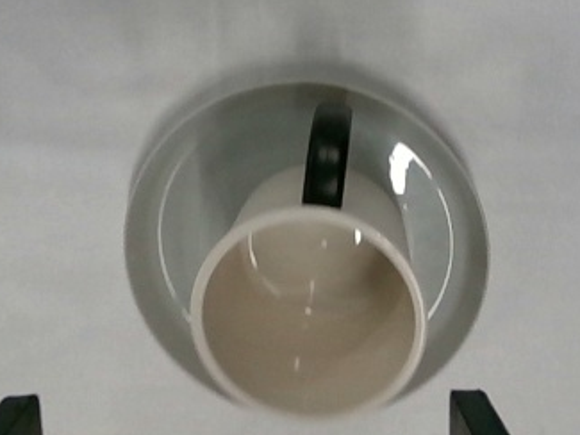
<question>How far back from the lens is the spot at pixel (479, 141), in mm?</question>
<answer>335 millimetres</answer>
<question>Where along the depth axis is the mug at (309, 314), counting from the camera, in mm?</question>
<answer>363 millimetres</answer>
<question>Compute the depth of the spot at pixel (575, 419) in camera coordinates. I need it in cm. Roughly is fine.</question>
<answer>38 centimetres</answer>
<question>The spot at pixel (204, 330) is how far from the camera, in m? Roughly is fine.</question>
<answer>0.29 metres</answer>
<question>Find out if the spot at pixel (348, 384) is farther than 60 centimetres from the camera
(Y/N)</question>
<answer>N</answer>
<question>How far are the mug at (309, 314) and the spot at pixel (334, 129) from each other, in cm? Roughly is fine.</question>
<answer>12 centimetres</answer>
